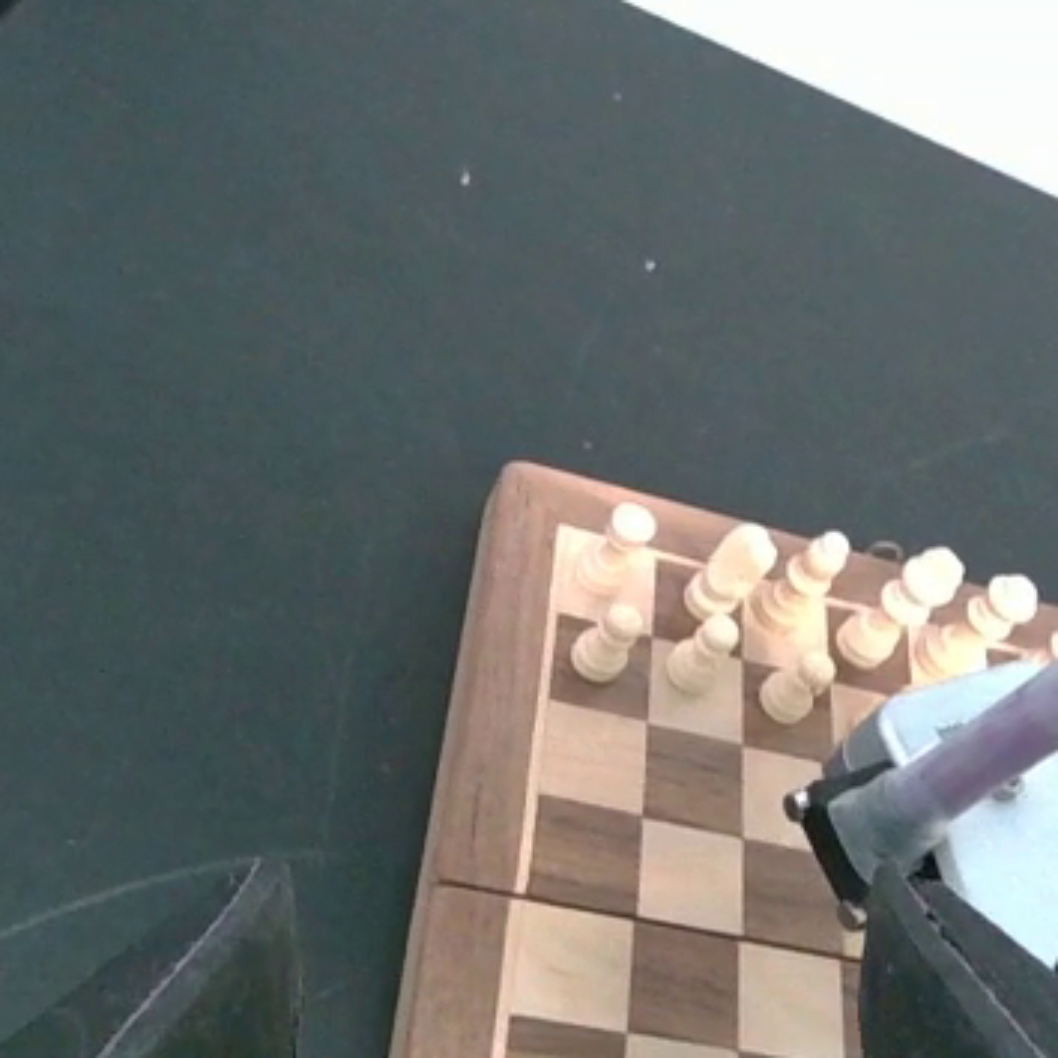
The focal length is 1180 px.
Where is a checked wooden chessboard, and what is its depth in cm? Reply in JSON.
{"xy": [623, 933], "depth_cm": 30.9}
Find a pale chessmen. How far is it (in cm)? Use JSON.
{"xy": [742, 557], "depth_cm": 35.1}
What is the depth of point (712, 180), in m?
0.548
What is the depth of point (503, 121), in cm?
52.4
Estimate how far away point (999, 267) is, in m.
0.586
